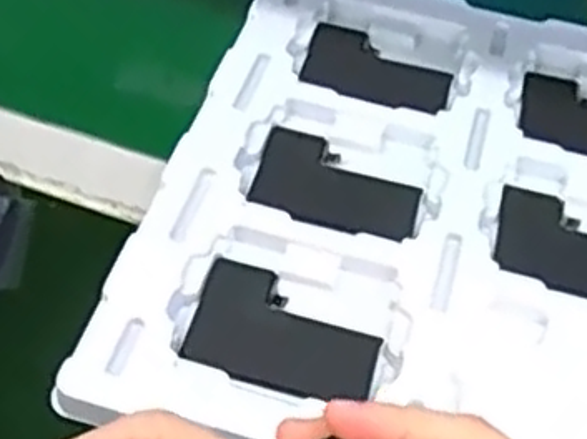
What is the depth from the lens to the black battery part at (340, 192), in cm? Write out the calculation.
Opposite edges: (259, 161), (416, 217)
Physical size across the view ~ 7.9 cm
Size in the image = sqrt((416 - 259)**2 + (217 - 161)**2) = 167 px
Focal length ~ 990 px
Depth = focal length * physical size / size in the image = 990 * 7.9 / 167 = 46.8 cm
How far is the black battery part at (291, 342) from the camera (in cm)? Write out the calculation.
Opposite edges: (198, 304), (375, 370)
Physical size across the view ~ 7.9 cm
Size in the image = sqrt((375 - 198)**2 + (370 - 304)**2) = 189 px
Depth = focal length * physical size / size in the image = 990 * 7.9 / 189 = 41.4 cm
